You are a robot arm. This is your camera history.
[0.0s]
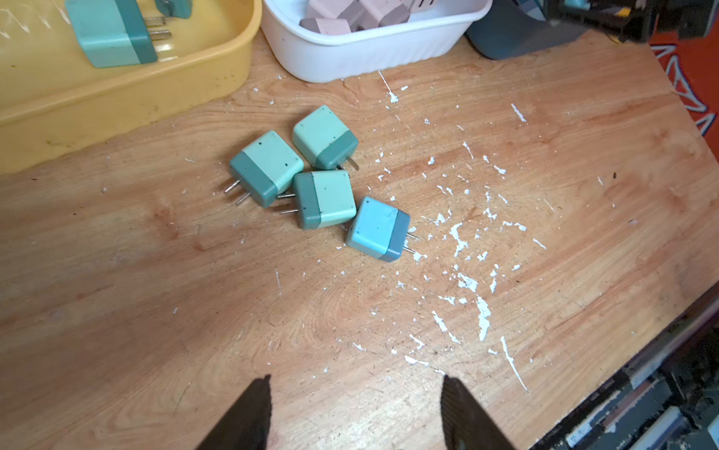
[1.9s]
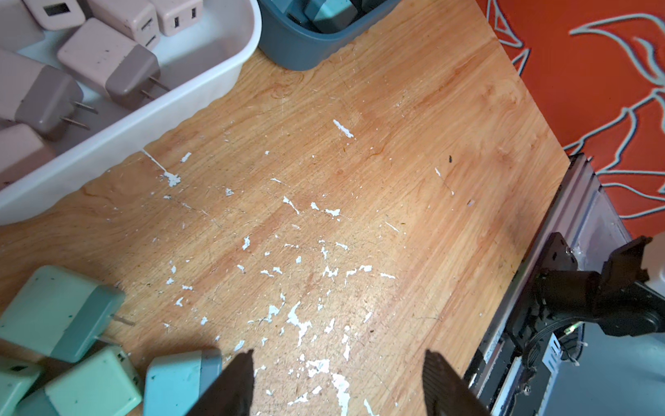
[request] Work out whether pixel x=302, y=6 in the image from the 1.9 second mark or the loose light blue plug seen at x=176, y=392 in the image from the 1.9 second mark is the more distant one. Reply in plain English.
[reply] Between the loose light blue plug seen at x=176, y=392 in the image from the 1.9 second mark and pixel x=302, y=6 in the image from the 1.9 second mark, the one that lies farther from the camera is pixel x=302, y=6 in the image from the 1.9 second mark.
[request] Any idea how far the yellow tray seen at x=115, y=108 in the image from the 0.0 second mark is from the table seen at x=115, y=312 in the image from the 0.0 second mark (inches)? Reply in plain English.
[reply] A string stretched from the yellow tray seen at x=115, y=108 in the image from the 0.0 second mark to the table seen at x=115, y=312 in the image from the 0.0 second mark would measure 5.1 inches.
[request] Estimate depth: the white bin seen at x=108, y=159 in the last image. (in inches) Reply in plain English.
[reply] The camera's distance to the white bin seen at x=108, y=159 in the last image comes out to 7.3 inches.
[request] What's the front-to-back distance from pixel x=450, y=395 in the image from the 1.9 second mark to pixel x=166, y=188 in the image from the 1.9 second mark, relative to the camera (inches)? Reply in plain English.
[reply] From the camera, pixel x=166, y=188 in the image from the 1.9 second mark is more distant than pixel x=450, y=395 in the image from the 1.9 second mark by 5.9 inches.
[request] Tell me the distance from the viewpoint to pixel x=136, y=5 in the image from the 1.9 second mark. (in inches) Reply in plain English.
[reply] From where the picture was taken, pixel x=136, y=5 in the image from the 1.9 second mark is about 7.8 inches away.
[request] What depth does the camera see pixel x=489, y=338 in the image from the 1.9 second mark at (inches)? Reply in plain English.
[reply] Pixel x=489, y=338 in the image from the 1.9 second mark has a depth from the camera of 13.8 inches.
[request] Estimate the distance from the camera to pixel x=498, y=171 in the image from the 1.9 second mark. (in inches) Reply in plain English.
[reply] Along the camera's viewing axis, pixel x=498, y=171 in the image from the 1.9 second mark is 16.2 inches out.
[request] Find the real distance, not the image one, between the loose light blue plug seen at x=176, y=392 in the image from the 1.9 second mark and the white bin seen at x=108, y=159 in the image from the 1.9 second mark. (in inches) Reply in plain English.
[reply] Taking depth into account, the loose light blue plug seen at x=176, y=392 in the image from the 1.9 second mark and the white bin seen at x=108, y=159 in the image from the 1.9 second mark are 6.0 inches apart.
